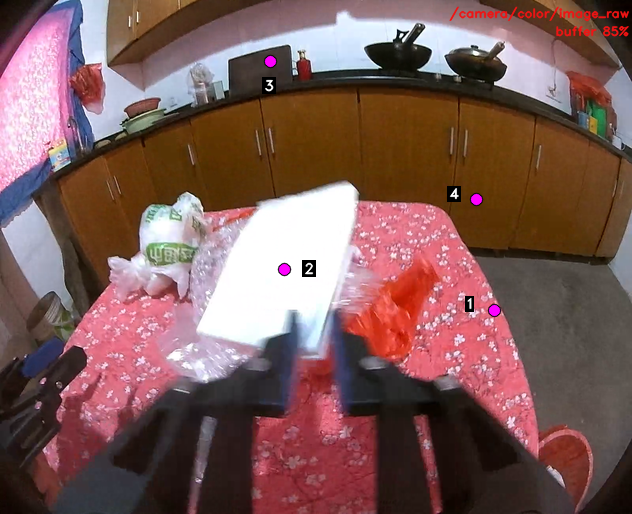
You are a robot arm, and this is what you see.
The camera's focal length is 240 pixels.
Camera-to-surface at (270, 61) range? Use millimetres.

1065 mm

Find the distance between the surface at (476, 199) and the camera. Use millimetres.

831 mm

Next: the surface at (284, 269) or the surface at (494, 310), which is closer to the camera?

the surface at (284, 269)

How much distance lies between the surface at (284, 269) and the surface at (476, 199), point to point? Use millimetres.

1003 mm

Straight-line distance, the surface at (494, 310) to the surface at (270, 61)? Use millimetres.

1555 mm

